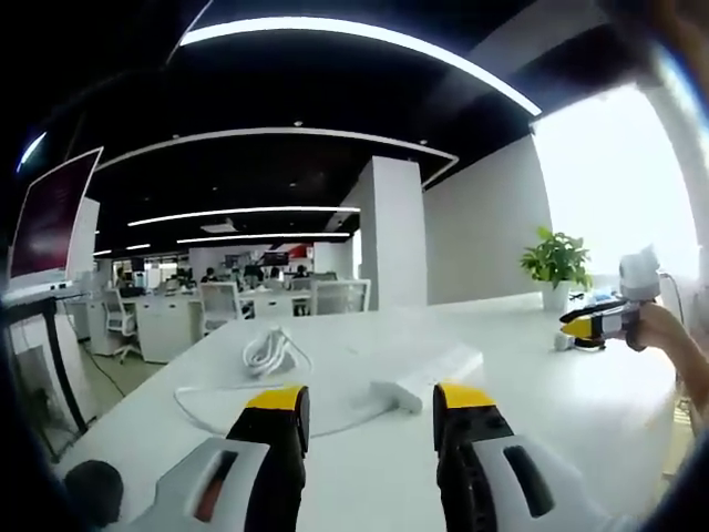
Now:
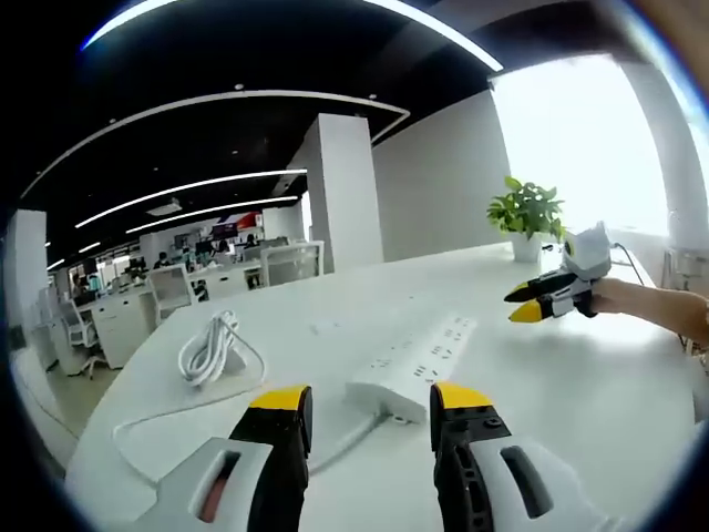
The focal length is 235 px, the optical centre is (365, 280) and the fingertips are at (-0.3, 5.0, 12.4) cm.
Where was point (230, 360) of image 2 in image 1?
[286, 360]
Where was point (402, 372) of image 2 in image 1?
[414, 377]
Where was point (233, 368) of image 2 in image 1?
[285, 366]
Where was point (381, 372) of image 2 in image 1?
[399, 376]
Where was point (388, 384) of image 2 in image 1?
[401, 382]
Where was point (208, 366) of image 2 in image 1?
[268, 361]
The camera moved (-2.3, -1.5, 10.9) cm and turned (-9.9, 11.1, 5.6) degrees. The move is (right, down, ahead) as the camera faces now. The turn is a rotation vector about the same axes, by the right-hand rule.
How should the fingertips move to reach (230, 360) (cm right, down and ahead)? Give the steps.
In image 1: (286, 360)
Lens distortion: too large to triangulate
Depth ≈ 28.4 cm
Right of the camera ≈ -19.4 cm
Down from the camera ≈ 11.5 cm
Offset = (right, down, depth) - fingertips = (-19.4, 11.5, 28.4) - (-0.3, 5.0, 12.4) = (-19.1, 6.5, 16.0) cm
Between the fingers? no
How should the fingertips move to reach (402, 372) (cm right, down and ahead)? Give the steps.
In image 1: (414, 377)
Lens distortion: too large to triangulate
Depth ≈ 21.7 cm
Right of the camera ≈ 3.7 cm
Down from the camera ≈ 9.1 cm
Offset = (right, down, depth) - fingertips = (3.7, 9.1, 21.7) - (-0.3, 5.0, 12.4) = (4.0, 4.1, 9.3) cm
Between the fingers? no
